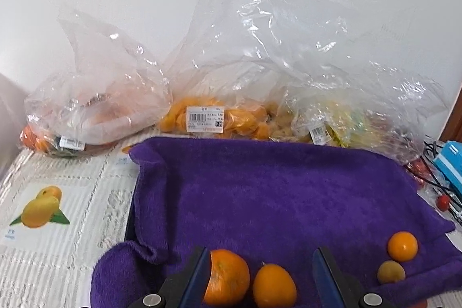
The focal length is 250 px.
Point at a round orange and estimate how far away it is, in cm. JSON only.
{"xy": [226, 277], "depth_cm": 15.9}
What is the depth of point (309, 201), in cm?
28.0
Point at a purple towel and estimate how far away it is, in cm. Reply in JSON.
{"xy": [286, 191], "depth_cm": 28.6}
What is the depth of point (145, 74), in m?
0.204
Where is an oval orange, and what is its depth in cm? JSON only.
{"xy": [274, 286], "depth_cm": 16.4}
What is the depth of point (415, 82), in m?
0.196
